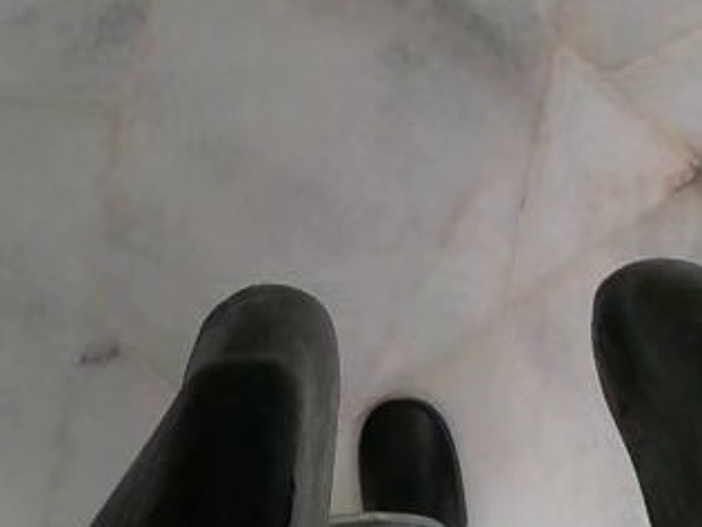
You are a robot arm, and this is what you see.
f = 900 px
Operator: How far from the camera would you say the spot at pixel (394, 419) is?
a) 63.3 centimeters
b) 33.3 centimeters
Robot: a
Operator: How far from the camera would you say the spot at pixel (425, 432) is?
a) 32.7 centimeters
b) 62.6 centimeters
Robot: b
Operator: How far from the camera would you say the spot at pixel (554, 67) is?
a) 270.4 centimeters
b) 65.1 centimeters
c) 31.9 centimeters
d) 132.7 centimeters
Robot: b
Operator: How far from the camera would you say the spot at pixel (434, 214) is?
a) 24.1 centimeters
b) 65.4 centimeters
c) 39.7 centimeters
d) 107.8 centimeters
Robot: b
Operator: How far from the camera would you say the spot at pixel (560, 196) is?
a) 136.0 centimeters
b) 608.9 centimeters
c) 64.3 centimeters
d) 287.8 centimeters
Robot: c
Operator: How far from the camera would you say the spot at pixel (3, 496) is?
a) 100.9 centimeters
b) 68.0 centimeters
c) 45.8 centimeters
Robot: b
